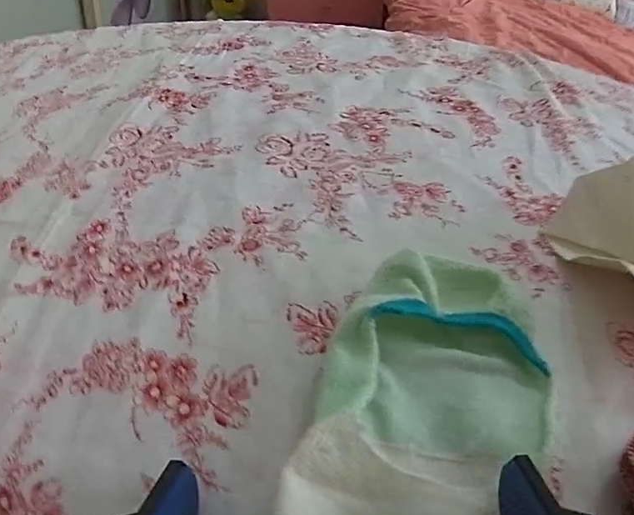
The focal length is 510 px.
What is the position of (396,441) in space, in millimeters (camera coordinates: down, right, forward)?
(46, 20, 123)

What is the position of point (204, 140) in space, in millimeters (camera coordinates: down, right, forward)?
(-57, -53, 237)

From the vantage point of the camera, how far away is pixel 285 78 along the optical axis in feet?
0.957

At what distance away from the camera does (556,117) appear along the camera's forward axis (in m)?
0.277

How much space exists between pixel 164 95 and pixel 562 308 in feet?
0.764

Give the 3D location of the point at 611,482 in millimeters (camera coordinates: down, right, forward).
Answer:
(60, 83, 116)

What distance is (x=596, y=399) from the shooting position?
137 mm

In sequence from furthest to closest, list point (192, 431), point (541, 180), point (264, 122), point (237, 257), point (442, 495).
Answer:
point (264, 122) → point (541, 180) → point (237, 257) → point (192, 431) → point (442, 495)

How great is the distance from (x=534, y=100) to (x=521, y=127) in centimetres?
4.5

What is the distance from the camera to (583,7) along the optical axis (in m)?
1.598

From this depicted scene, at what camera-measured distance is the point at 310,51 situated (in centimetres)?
33.0

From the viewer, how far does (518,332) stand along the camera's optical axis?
0.467 feet

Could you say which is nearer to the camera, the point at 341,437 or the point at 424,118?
the point at 341,437

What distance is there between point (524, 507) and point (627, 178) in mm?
141

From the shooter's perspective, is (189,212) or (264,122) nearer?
(189,212)

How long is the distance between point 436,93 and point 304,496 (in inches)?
9.69

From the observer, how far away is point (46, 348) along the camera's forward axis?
0.146m

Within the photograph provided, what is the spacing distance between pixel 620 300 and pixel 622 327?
1.4 centimetres

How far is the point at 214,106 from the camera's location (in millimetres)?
264

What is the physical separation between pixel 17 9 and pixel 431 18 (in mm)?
1043

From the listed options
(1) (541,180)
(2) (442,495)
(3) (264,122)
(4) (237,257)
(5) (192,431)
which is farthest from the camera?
(3) (264,122)

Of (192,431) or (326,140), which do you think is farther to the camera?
(326,140)

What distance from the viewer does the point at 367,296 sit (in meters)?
0.145
